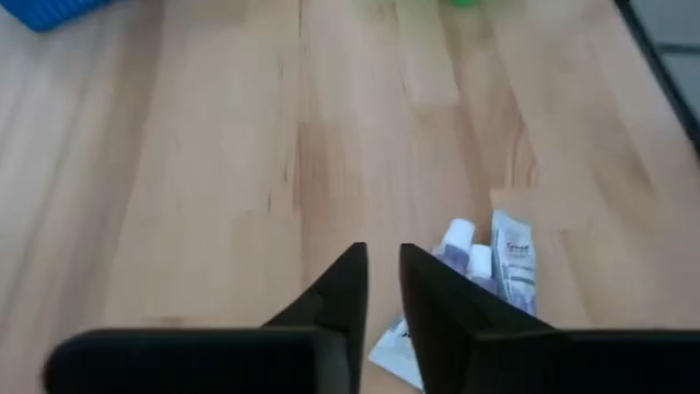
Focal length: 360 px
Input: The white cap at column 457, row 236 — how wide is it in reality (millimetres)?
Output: 16 mm.
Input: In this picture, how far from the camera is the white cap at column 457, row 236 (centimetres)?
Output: 22 cm.
